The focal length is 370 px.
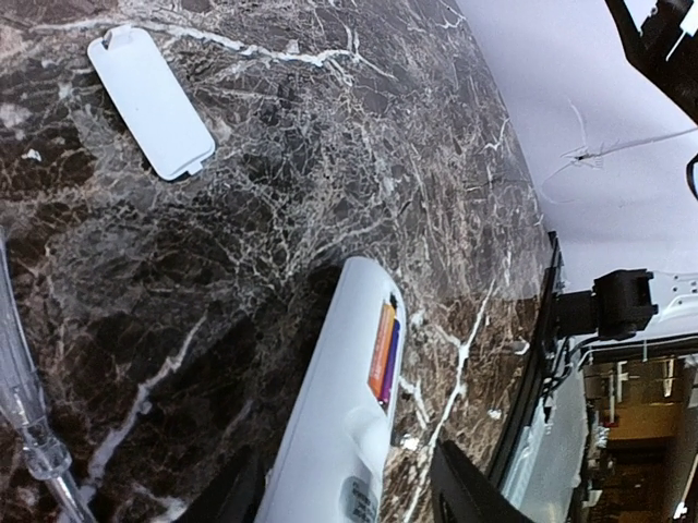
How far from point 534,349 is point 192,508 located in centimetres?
43.8

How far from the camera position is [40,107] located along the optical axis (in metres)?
0.085

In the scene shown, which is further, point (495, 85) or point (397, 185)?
point (495, 85)

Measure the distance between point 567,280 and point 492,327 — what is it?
495mm

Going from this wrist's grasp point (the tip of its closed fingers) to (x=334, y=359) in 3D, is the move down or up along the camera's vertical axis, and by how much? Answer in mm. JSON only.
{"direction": "up", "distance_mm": 25}

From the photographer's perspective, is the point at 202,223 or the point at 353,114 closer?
the point at 202,223

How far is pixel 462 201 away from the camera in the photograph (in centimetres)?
29.7

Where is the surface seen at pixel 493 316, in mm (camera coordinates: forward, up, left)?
(310, -47, -136)

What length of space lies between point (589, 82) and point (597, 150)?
12.0 cm

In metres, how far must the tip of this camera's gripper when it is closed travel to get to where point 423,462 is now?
0.137

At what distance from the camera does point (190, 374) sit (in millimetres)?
113

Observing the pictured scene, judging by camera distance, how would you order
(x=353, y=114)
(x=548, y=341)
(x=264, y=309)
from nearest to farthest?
(x=264, y=309) → (x=353, y=114) → (x=548, y=341)

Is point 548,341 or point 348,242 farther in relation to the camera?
point 548,341

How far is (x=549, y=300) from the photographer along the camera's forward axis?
0.464m

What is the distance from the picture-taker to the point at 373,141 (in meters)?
0.213

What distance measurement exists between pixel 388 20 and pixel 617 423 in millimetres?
4815

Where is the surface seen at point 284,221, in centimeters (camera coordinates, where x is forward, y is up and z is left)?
(15.4, 1.7, 2.3)

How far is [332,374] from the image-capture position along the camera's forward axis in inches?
4.10

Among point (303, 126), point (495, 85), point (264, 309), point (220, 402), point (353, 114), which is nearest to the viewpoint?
point (220, 402)

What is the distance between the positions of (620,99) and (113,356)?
0.703 metres

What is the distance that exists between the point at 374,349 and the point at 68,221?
106 millimetres

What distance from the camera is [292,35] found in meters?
0.176

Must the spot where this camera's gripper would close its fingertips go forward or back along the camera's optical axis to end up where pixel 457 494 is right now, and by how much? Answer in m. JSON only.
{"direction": "back", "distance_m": 0.020}

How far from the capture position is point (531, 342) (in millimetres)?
399

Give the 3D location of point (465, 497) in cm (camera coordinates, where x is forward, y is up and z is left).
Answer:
(6.7, -5.1, -2.7)

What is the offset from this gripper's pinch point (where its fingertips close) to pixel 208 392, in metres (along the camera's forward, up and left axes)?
(0.024, 0.010, 0.047)

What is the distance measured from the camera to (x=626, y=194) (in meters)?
0.527
